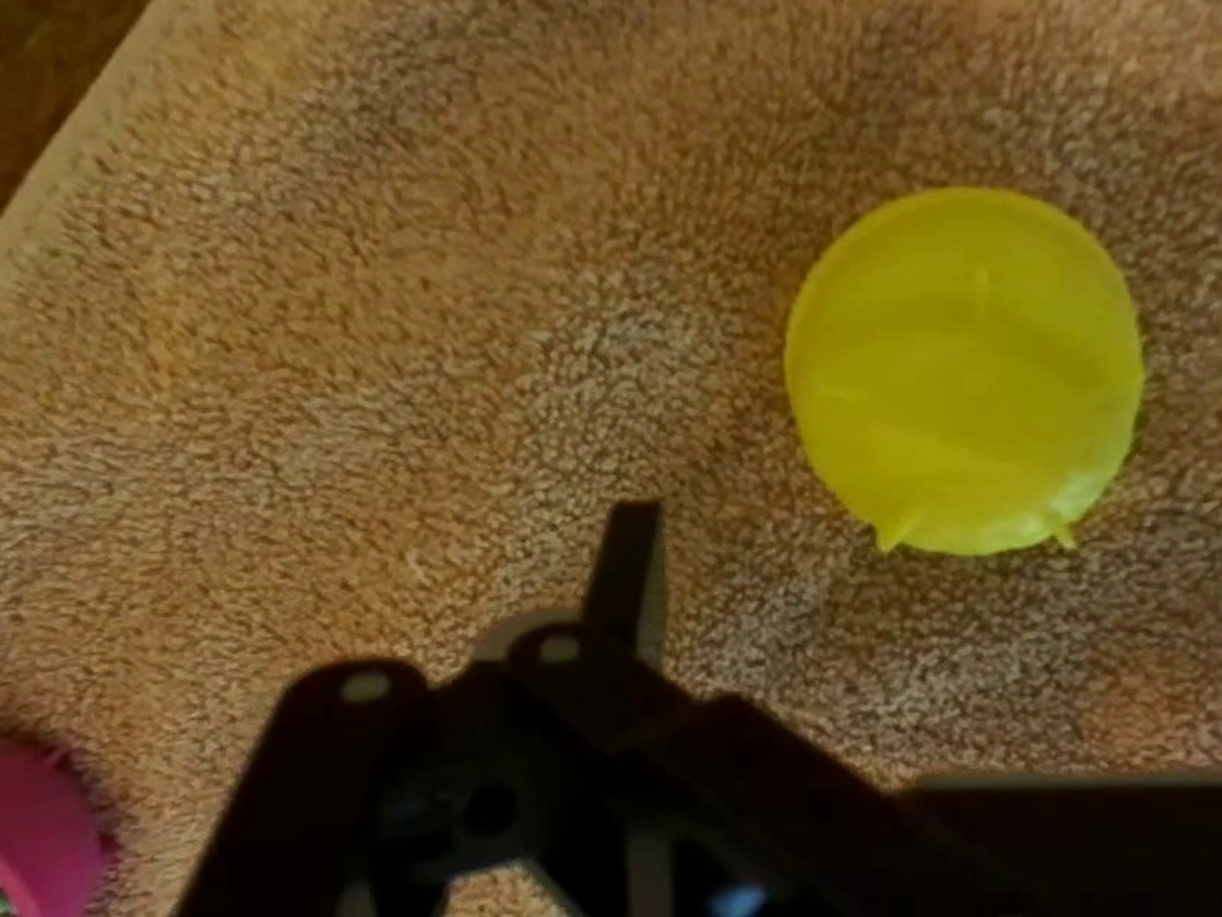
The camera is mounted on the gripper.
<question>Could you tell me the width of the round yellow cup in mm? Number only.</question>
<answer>59</answer>
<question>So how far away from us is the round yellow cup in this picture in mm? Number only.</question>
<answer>171</answer>
